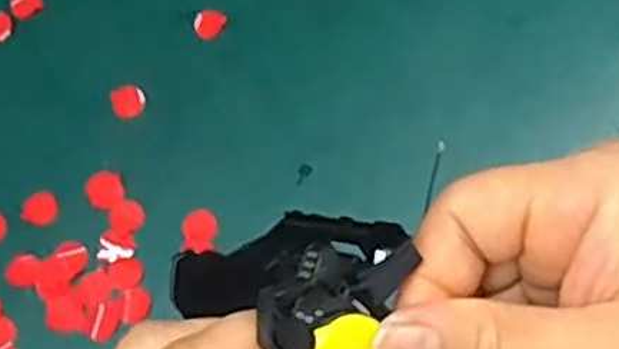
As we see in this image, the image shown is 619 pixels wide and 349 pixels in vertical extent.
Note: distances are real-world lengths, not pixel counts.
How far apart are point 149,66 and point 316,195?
0.113m

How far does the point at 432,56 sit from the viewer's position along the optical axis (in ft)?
1.385

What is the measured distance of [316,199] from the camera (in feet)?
1.308

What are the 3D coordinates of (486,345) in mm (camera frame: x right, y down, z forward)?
(42, 40, 201)

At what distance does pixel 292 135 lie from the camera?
415 millimetres

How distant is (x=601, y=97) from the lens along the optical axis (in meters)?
0.409

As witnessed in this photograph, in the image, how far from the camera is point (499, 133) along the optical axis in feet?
1.323

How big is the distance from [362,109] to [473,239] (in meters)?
0.208

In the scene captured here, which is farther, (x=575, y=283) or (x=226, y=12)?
(x=226, y=12)

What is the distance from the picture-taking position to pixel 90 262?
1.283 feet

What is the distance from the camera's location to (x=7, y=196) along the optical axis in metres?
0.407

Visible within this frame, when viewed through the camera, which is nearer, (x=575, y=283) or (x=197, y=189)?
(x=575, y=283)

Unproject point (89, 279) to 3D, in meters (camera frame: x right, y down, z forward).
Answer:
(-0.101, 0.048, 0.388)

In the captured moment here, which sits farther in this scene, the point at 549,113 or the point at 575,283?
the point at 549,113

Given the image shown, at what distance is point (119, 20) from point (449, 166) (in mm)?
189

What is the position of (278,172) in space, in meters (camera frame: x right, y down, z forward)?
(-0.015, -0.001, 0.405)

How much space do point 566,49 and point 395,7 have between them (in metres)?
0.090

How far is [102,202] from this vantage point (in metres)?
0.402

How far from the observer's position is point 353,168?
406 millimetres

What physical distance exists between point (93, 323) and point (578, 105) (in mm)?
251

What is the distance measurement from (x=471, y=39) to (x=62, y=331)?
241 mm
